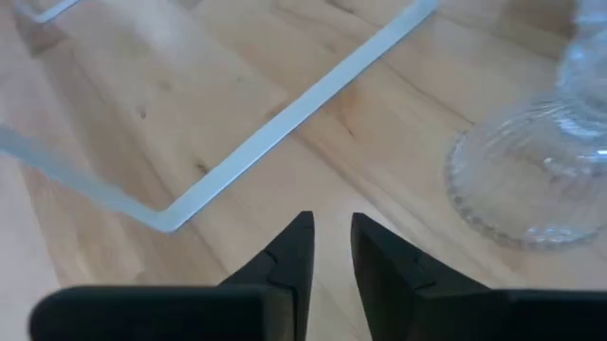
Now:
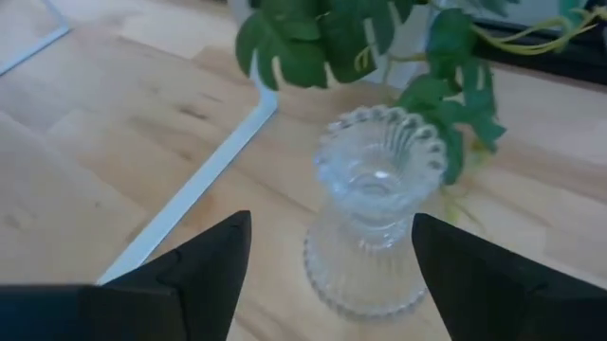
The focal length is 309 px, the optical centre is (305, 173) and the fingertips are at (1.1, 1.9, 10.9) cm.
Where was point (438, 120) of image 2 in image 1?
out of view
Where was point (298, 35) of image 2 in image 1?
out of view
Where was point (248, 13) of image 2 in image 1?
out of view
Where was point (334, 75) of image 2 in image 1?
out of view
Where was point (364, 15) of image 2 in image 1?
out of view
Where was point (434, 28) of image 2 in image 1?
out of view
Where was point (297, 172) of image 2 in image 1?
[453, 77]
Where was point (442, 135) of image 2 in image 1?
out of view
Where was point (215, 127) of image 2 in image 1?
[364, 21]
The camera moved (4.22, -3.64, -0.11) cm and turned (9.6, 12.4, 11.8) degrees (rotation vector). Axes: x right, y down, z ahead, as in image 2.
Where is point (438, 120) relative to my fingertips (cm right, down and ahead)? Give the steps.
Same point in image 1: out of view, so can't triangulate
Depth by eye ≈ 13.6 cm
Right of the camera = (x - centre x) * depth / focal length = (438 - 305) * 13.6 / 309 = 5.9 cm
Down from the camera = (y - centre y) * depth / focal length = (120 - 173) * 13.6 / 309 = -2.3 cm
From the fingertips = (right, down, depth) - fingertips = (5.9, -2.3, 13.6) - (1.1, 1.9, 10.9) = (4.8, -4.2, 2.7) cm
Is that point where the fingertips would close? no
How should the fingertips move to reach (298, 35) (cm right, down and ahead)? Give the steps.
Same point in image 1: out of view, so can't triangulate
Depth by eye ≈ 15.9 cm
Right of the camera = (x - centre x) * depth / focal length = (298 - 305) * 15.9 / 309 = -0.4 cm
Down from the camera = (y - centre y) * depth / focal length = (35 - 173) * 15.9 / 309 = -7.1 cm
From the fingertips = (right, down, depth) - fingertips = (-0.4, -7.1, 15.9) - (1.1, 1.9, 10.9) = (-1.5, -9.0, 5.0) cm
Is that point where the fingertips would close? no
